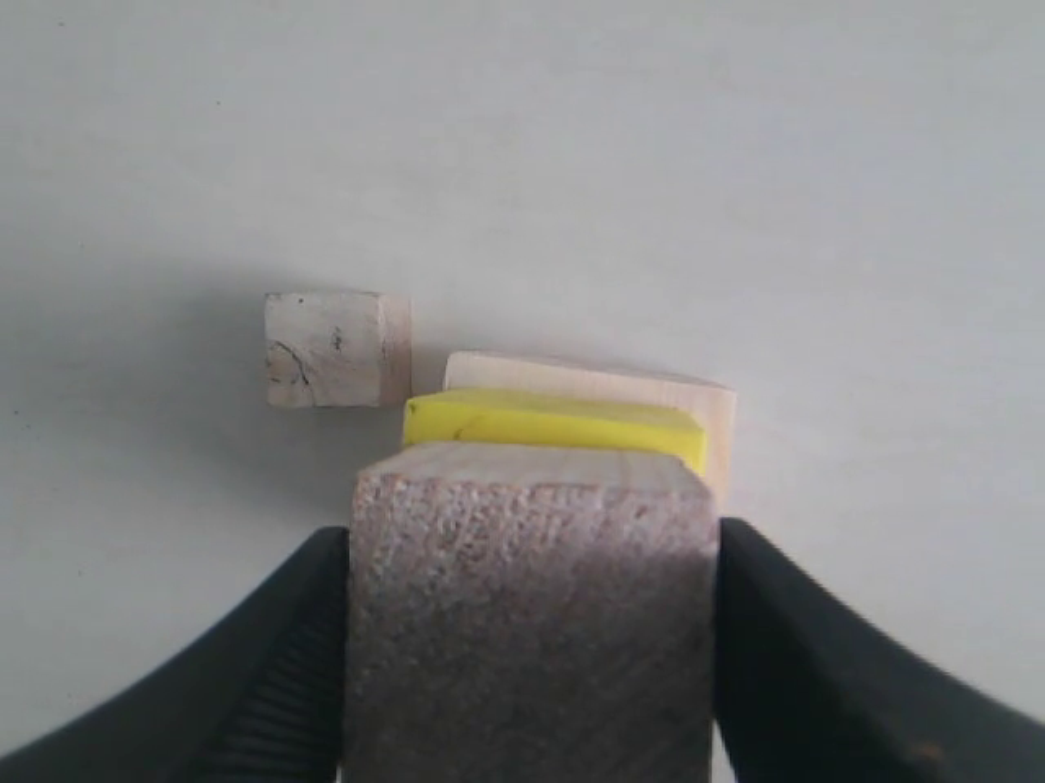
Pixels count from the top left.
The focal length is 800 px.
the smallest cube at column 338, row 343 aperture needed (cm): 5.1
the smallest cube at column 338, row 343 depth (cm): 27.4
the wood cube at column 542, row 599 z distance from camera (cm): 9.4
